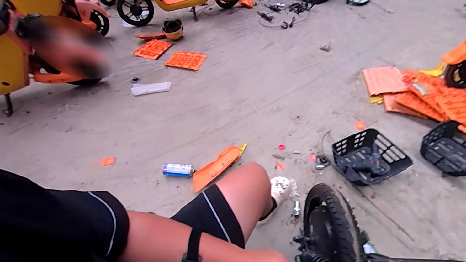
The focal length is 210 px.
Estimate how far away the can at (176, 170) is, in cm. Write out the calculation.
Edges: (162, 169), (194, 171)
True span ≈ 18.4 cm
Span in the image = √((194 - 162)² + (171 - 169)²) = 32 px
Distance from the camera = focal length × true span / span in the image = 210 × 18.4 / 32 = 120.7 cm
